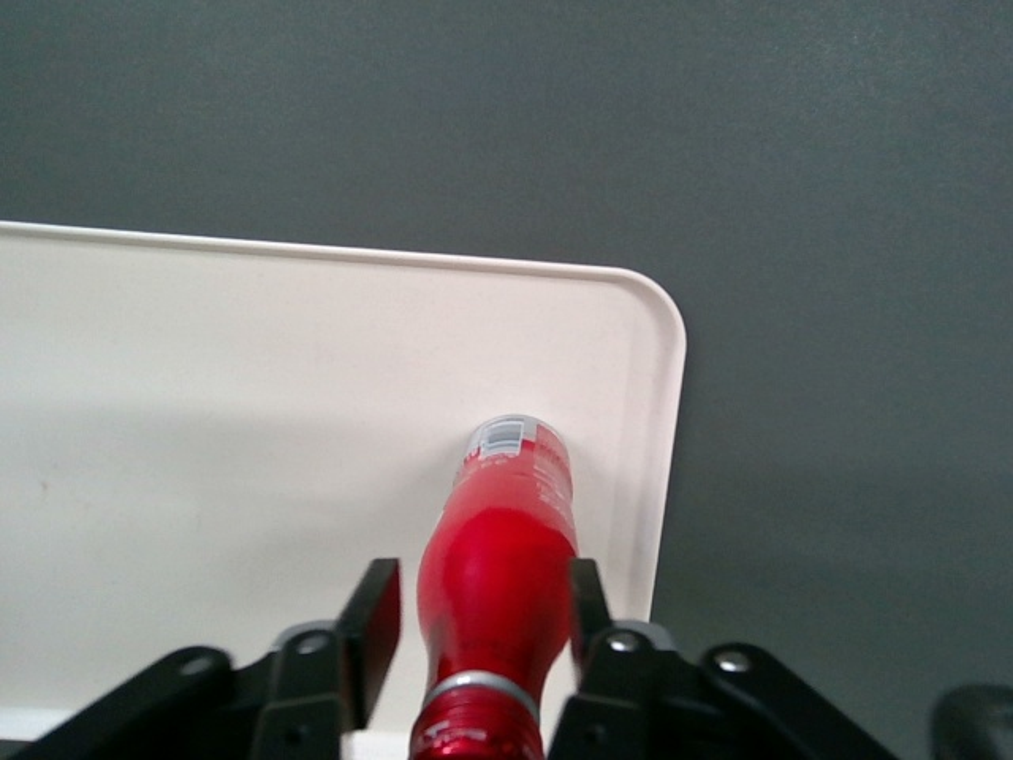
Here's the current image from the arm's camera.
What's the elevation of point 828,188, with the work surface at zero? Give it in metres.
0.000
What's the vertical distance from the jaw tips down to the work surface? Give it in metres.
0.144
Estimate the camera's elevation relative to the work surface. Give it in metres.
0.284
